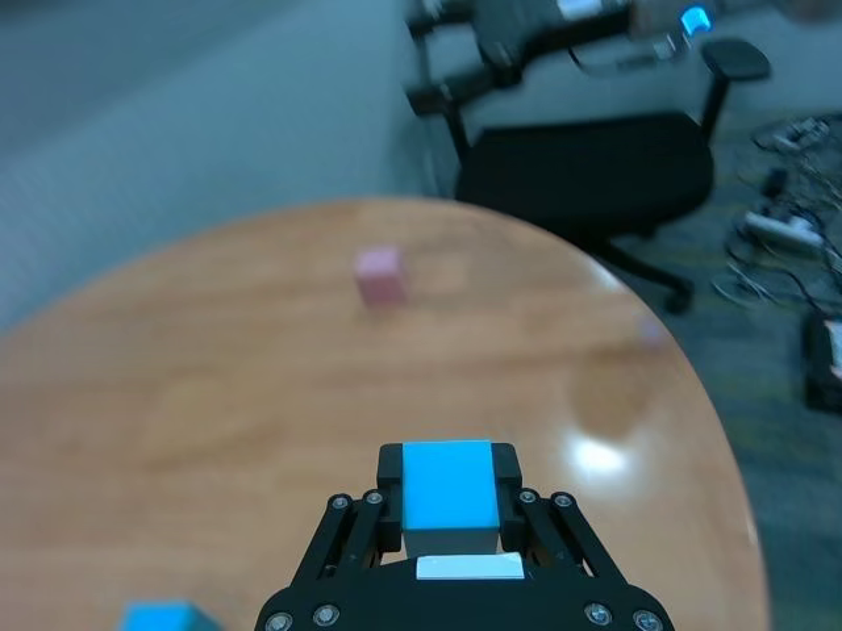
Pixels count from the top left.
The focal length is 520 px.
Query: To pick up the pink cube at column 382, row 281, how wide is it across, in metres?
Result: 0.034 m
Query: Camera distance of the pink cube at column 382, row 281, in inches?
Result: 14.6 in
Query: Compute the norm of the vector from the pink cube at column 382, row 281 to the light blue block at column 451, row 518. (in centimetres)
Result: 24.4 cm
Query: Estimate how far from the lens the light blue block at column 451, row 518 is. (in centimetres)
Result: 14.3 cm
